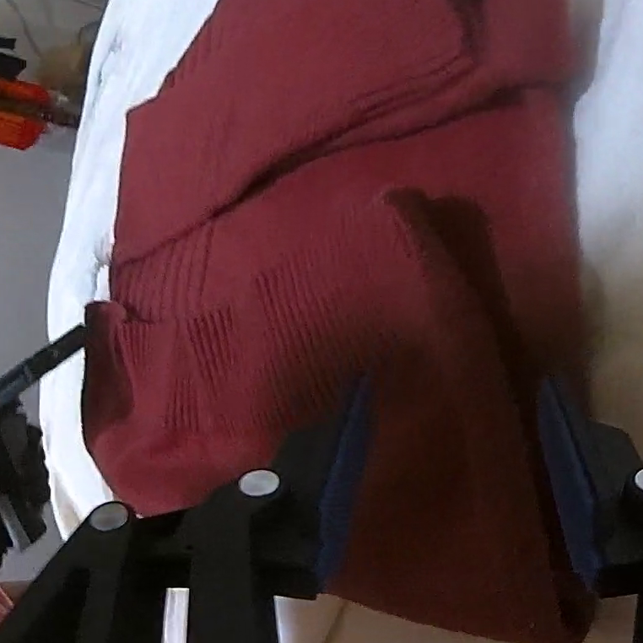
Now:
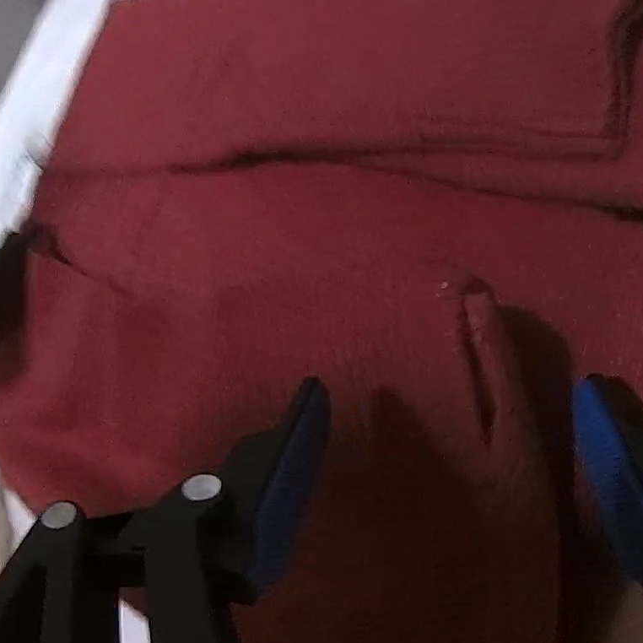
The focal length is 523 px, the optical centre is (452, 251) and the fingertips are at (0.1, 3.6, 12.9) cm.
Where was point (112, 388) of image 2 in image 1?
[200, 392]
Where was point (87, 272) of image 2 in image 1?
[165, 321]
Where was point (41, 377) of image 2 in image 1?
[146, 417]
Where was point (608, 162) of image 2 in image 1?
[476, 70]
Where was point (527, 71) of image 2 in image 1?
[413, 36]
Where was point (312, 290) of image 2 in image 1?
[309, 243]
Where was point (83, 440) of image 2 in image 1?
[186, 452]
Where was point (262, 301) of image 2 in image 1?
[281, 267]
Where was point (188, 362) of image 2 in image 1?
[246, 339]
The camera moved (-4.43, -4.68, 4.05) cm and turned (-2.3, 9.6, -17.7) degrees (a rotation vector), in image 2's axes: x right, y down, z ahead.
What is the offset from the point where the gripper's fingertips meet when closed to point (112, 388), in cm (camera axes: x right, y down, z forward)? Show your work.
In image 1: (200, 392)
Lens distortion: too large to triangulate
Depth ≈ 20.3 cm
Right of the camera ≈ -16.1 cm
Down from the camera ≈ 6.5 cm
Offset = (right, down, depth) - fingertips = (-16.1, 6.5, 20.3) - (0.1, 3.6, 12.9) = (-16.2, 2.9, 7.4) cm
Is that point where the fingertips would close? no
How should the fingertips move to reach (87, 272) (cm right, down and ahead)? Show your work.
In image 1: (165, 321)
Lens distortion: too large to triangulate
Depth ≈ 25.6 cm
Right of the camera ≈ -21.8 cm
Down from the camera ≈ 1.3 cm
Offset = (right, down, depth) - fingertips = (-21.8, 1.3, 25.6) - (0.1, 3.6, 12.9) = (-21.9, -2.3, 12.7) cm
Is that point where the fingertips would close? no
